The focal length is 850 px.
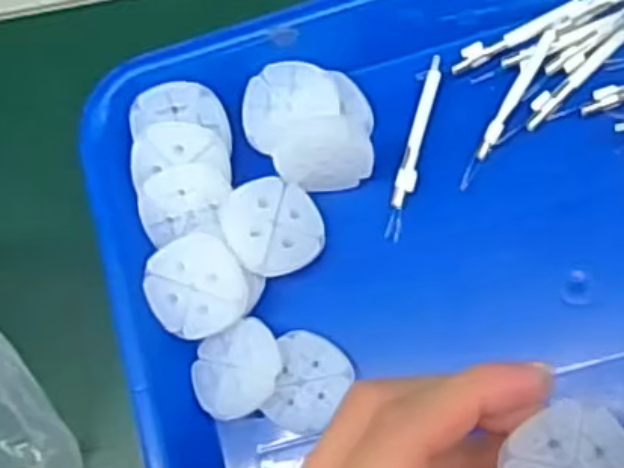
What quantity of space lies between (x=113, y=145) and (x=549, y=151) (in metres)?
0.161

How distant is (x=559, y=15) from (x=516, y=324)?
0.117m

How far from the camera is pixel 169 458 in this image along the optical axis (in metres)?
0.308

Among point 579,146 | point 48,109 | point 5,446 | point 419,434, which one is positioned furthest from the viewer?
point 48,109

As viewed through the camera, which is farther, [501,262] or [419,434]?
[501,262]

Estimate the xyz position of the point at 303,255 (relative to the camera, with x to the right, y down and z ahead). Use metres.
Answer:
(-0.002, 0.008, 0.321)

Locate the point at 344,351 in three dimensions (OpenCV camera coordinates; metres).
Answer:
(0.012, 0.043, 0.314)

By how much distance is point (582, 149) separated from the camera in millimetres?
310

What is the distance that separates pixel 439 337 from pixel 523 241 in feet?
0.157

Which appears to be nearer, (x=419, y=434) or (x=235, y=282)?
(x=419, y=434)

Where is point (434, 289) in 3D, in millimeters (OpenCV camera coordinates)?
(46, 20, 315)

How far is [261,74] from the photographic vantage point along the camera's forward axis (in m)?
0.338

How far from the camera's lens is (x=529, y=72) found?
0.322 meters

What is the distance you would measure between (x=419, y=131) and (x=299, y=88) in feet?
0.156

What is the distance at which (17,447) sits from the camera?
13.72 inches

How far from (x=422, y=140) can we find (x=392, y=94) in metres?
0.023

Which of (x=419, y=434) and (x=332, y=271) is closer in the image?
(x=419, y=434)

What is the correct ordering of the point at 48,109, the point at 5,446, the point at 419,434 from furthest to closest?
the point at 48,109 → the point at 5,446 → the point at 419,434

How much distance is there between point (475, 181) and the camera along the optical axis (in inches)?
12.53

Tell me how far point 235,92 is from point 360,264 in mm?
80

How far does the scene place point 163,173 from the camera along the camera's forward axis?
33.3 centimetres

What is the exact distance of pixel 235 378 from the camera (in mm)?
314

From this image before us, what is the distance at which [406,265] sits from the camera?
1.048 feet
